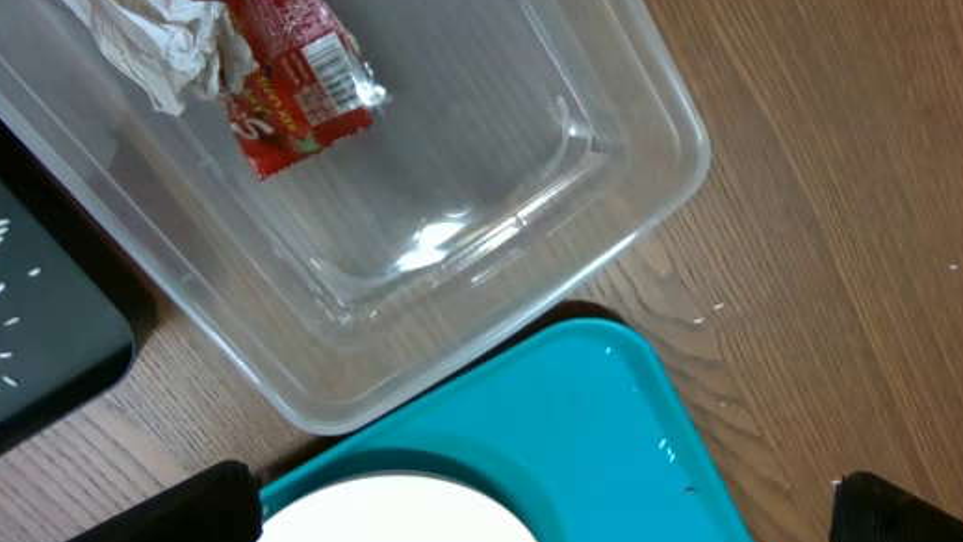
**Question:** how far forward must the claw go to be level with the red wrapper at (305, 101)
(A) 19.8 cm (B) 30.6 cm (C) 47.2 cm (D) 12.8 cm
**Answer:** A

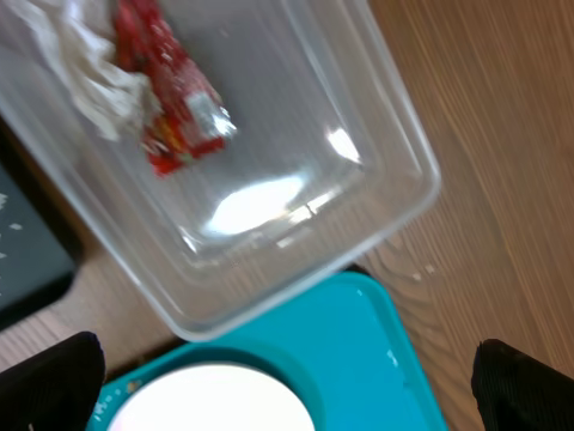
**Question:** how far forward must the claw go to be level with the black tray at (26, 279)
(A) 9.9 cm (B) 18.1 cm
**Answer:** B

